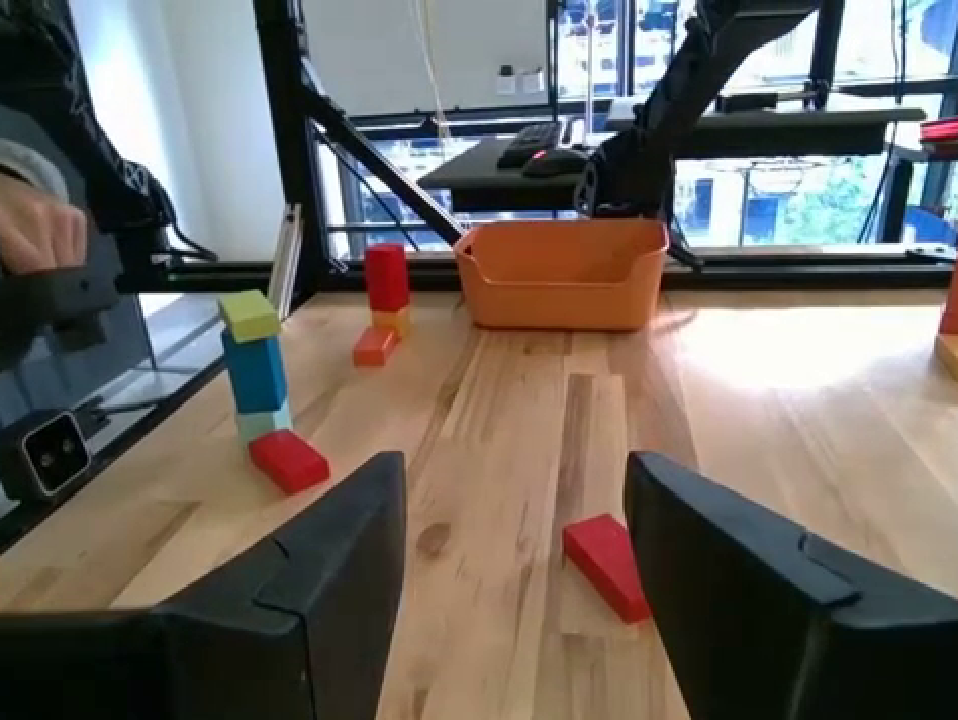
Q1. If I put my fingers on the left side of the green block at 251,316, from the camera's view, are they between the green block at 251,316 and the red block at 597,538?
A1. no

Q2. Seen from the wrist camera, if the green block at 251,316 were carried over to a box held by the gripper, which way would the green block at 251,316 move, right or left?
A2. right

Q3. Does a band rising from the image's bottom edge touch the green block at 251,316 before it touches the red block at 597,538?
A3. no

